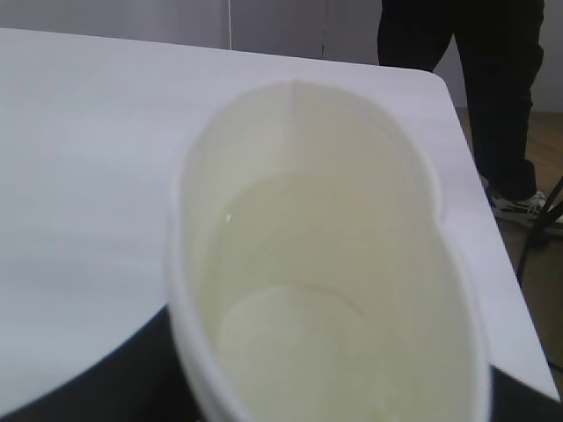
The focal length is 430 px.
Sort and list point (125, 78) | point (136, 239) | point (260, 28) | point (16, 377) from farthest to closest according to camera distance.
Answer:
point (260, 28) > point (125, 78) > point (136, 239) > point (16, 377)

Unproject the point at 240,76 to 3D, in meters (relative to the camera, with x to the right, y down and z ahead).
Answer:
(-0.042, -0.123, 0.443)

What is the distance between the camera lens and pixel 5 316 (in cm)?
21.5

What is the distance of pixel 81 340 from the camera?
207 mm

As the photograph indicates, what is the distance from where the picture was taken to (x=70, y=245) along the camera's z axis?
254mm

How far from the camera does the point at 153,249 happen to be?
254 mm

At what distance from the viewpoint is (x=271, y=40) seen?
5.015 feet

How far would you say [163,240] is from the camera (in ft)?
0.854

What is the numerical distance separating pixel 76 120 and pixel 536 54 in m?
0.919

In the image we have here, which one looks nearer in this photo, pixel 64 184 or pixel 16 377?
pixel 16 377

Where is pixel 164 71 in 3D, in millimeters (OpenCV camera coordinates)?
(-119, -128, 444)

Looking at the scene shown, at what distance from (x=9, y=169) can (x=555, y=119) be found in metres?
1.919

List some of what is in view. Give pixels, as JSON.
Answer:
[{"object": "water", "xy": [334, 291]}]

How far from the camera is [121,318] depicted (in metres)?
0.217

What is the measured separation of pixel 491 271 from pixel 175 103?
28.9 centimetres

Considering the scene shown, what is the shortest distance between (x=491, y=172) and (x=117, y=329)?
1.107 m

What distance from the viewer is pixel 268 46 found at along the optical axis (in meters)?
1.546

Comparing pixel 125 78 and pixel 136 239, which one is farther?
pixel 125 78
